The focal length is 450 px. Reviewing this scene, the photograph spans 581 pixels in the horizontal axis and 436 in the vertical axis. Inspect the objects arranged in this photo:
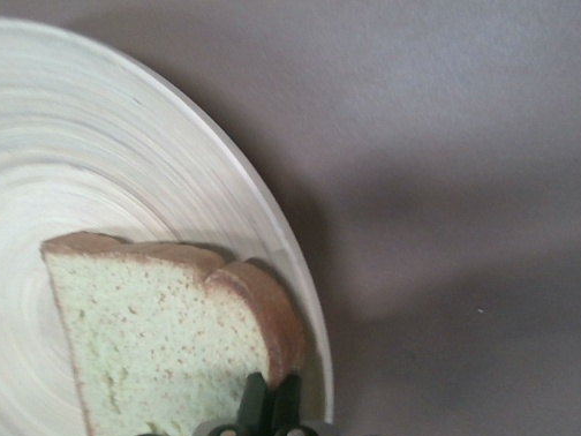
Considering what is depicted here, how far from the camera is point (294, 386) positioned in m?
0.147

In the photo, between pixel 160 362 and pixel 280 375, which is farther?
pixel 160 362

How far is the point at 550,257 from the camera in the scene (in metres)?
0.173

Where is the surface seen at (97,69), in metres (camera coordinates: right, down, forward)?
(-0.076, -0.058, 0.181)

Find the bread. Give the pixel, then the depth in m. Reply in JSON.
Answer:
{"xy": [152, 338], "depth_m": 0.181}

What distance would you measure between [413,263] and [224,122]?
0.347 ft

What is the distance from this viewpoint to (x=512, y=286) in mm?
180

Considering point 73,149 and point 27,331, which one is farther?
point 27,331

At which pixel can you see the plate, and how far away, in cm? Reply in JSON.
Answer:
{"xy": [39, 136], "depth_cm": 21.5}

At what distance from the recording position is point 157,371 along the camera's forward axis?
0.603 ft

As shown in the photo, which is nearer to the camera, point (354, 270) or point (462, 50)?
point (462, 50)

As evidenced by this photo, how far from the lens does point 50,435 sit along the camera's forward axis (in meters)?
0.275

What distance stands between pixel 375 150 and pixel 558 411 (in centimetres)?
13.7

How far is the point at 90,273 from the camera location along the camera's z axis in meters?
0.194

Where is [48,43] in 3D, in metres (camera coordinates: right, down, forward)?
(-0.096, -0.069, 0.183)

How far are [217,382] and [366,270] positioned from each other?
79 millimetres

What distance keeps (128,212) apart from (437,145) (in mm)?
143

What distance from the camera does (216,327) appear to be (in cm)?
16.1

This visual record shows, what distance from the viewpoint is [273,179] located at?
204mm
